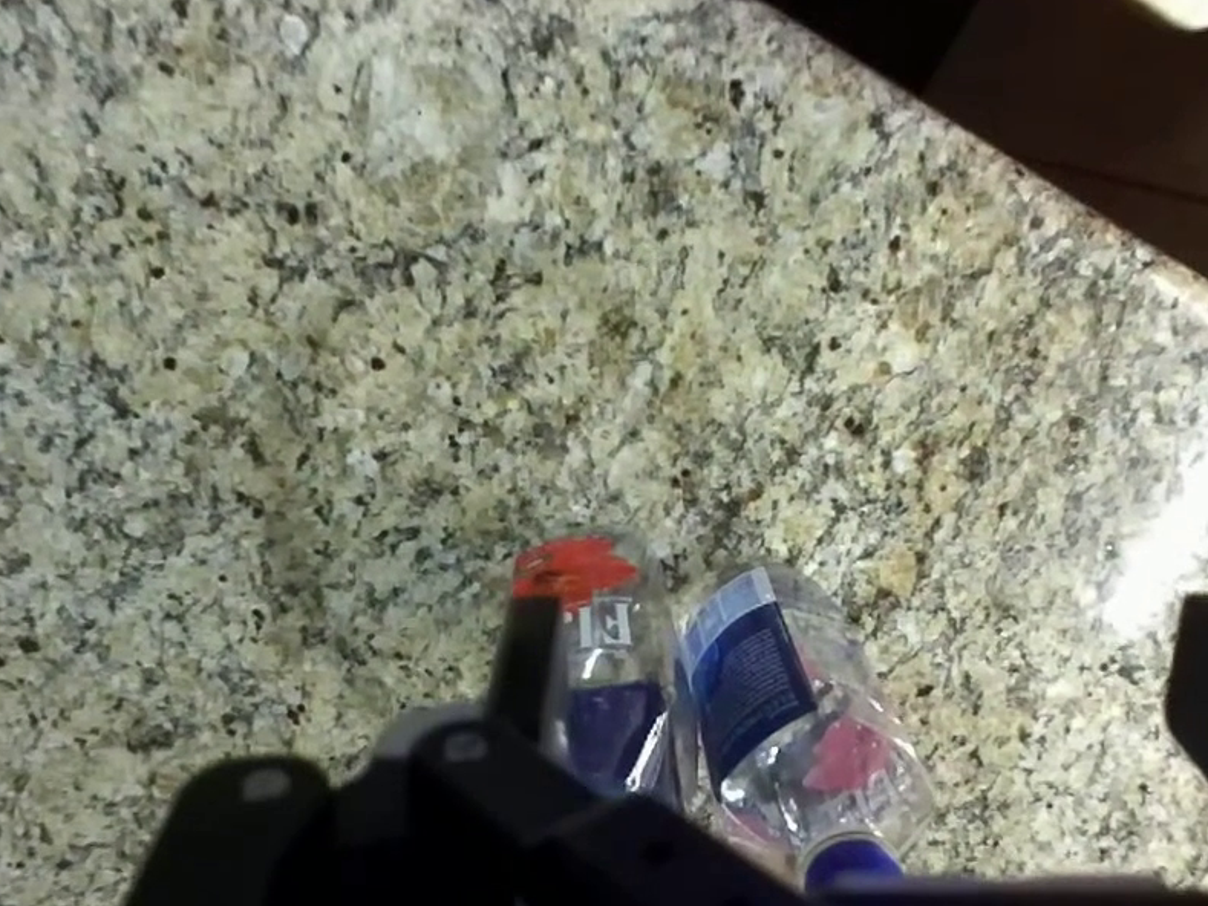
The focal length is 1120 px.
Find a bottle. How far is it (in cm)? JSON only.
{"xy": [819, 784], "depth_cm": 35.0}
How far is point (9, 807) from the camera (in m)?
0.48
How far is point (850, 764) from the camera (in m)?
0.35
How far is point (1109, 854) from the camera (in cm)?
55.1
